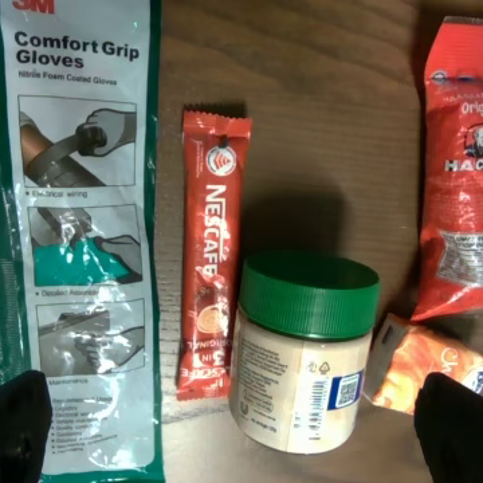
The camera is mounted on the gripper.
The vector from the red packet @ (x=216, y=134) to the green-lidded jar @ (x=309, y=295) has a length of 0.088 metres.
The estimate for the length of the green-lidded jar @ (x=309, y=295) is 0.097 metres.
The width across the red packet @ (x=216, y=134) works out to 0.027 metres.
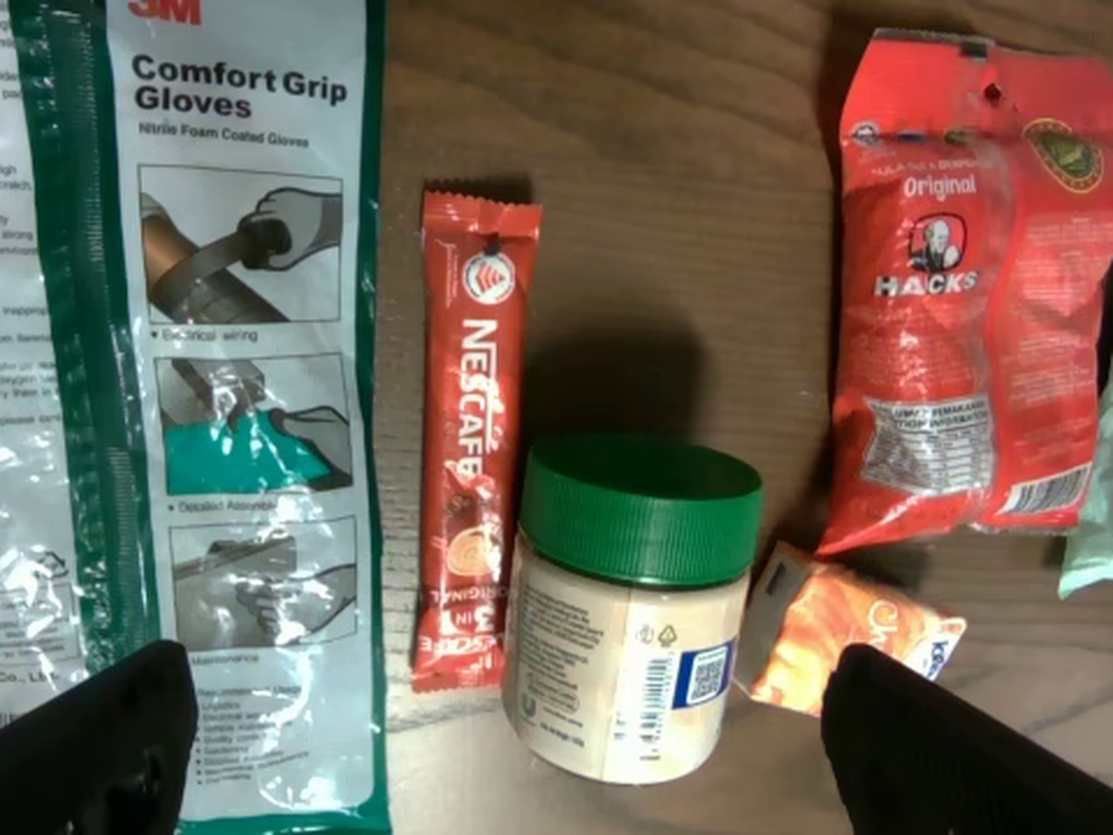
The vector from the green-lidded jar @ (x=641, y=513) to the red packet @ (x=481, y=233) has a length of 0.089 metres.
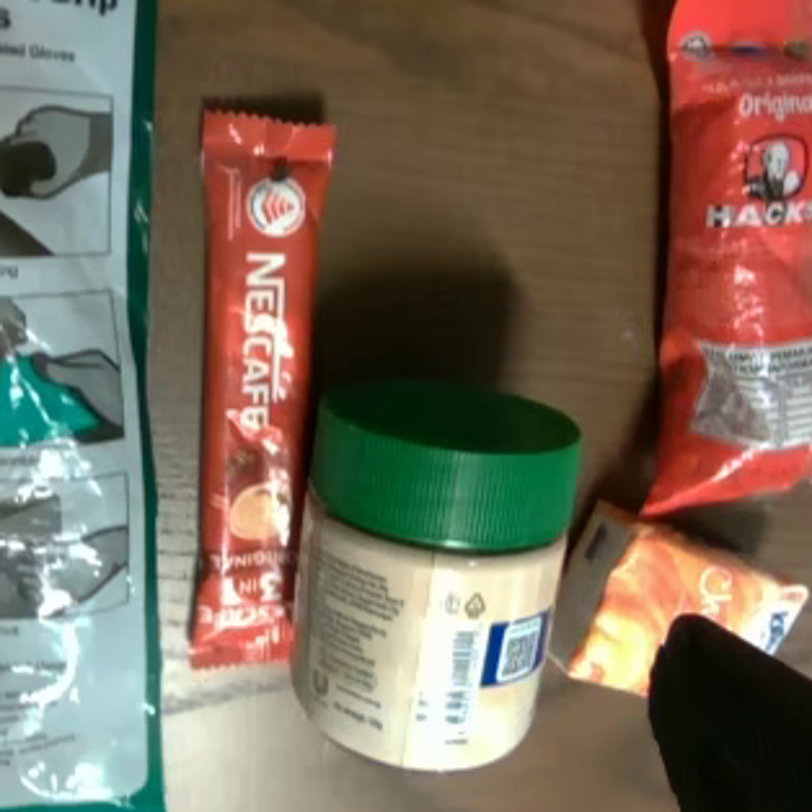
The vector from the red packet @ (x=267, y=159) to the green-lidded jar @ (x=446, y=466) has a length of 0.088 metres.
